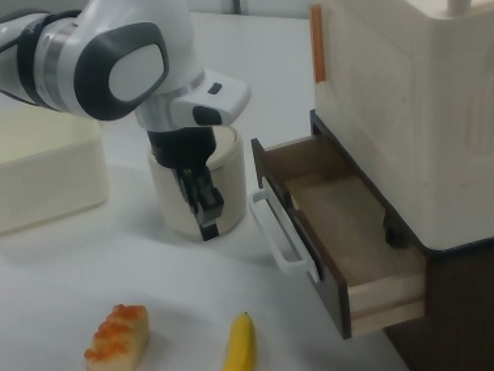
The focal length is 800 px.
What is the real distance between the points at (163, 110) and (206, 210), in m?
0.129
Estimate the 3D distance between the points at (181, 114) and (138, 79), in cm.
9.0
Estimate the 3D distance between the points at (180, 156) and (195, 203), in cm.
8.2
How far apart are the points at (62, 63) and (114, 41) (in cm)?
5.4
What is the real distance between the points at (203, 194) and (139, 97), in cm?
17.3
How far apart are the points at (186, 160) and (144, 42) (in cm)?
17.1
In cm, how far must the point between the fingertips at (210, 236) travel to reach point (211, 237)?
1.3
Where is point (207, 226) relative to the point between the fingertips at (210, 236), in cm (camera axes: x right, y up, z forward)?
-0.3, 1.4, -2.6
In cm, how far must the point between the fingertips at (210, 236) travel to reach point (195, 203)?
6.9
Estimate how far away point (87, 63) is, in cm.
73.9
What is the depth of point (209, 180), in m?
0.907
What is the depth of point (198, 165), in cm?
89.7
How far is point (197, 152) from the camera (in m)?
0.889
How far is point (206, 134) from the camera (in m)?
0.890
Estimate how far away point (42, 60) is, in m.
0.768
